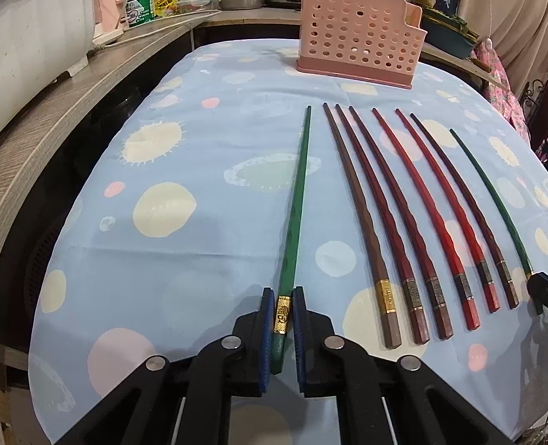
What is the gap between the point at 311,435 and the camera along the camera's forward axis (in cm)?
8.5

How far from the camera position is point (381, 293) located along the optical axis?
0.419 feet

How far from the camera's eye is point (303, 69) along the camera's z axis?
0.309 metres

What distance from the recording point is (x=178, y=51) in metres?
0.454

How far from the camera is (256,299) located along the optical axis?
0.422ft

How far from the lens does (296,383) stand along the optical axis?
10.3 cm

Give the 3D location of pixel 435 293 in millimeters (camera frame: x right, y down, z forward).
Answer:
(99, 43, 125)

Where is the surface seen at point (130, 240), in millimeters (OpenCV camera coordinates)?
(-97, 11, 147)

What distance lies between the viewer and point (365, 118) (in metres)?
0.235

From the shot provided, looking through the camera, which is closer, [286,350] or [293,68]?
[286,350]

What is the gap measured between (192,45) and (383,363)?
74.3 centimetres

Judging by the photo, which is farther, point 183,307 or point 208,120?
point 208,120

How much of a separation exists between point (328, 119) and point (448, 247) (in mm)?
163

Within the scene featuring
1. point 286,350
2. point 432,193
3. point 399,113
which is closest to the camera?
point 286,350

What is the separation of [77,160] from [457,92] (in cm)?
83.1

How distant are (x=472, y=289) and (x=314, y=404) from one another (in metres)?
0.130

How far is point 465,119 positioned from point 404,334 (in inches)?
13.71

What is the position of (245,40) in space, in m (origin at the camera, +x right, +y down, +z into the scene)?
(-0.066, -0.400, 0.436)

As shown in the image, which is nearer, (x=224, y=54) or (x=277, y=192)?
(x=277, y=192)

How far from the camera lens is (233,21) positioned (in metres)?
0.490

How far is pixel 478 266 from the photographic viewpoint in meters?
0.135

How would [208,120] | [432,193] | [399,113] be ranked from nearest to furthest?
[432,193], [208,120], [399,113]

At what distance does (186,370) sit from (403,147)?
243 mm
